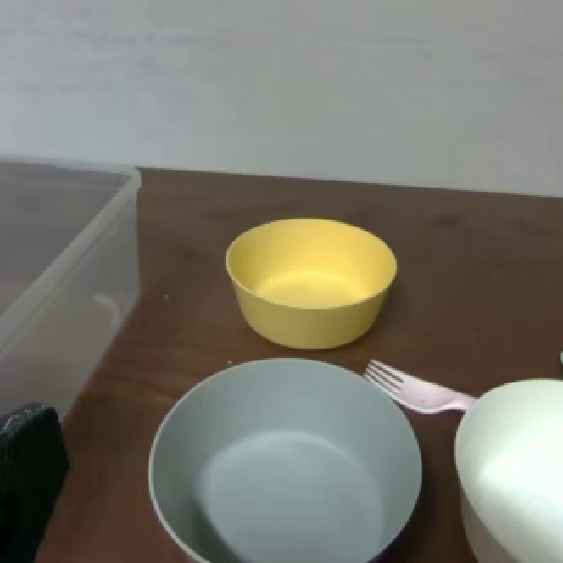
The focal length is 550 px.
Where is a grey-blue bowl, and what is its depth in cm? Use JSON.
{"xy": [285, 460], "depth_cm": 29.2}
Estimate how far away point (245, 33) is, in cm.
52.1
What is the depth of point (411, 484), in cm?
24.9
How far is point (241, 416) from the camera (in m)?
0.293
